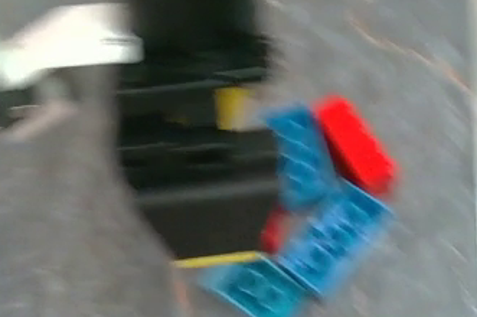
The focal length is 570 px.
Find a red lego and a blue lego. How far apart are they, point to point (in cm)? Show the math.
Red lego: pixel (365, 162), depth ≈ 33.0 cm
Blue lego: pixel (323, 254), depth ≈ 32.8 cm
Difference across the image ≈ 5.9 cm
Depth difference = 33.0 - 32.8 = 0.2 cm
Distance = sqrt(difference across the image^2 + depth difference^2) = sqrt(5.9^2 + 0.2^2) = 5.9 cm
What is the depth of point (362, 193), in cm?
33.0
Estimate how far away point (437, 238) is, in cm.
33.2
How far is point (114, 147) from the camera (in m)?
0.20
